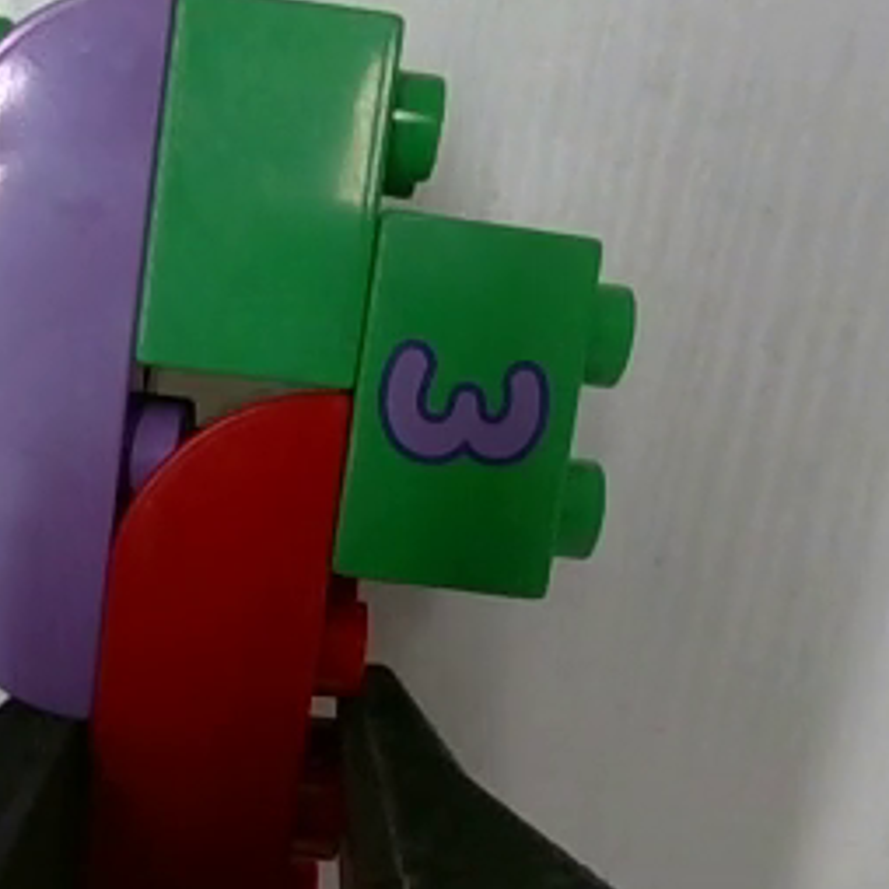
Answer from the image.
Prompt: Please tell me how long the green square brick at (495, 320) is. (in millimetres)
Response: 31 millimetres

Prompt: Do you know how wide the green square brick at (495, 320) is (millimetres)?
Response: 19 millimetres

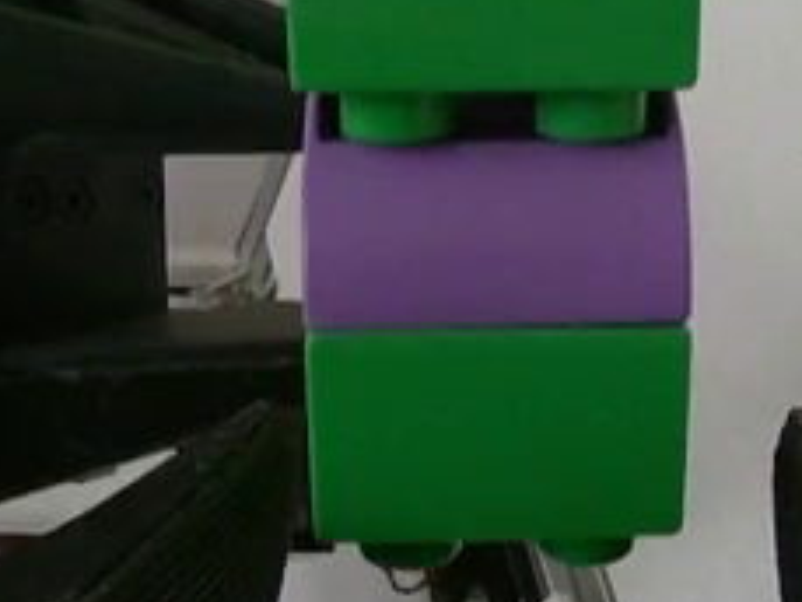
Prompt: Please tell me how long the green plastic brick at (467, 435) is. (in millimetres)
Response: 31 millimetres

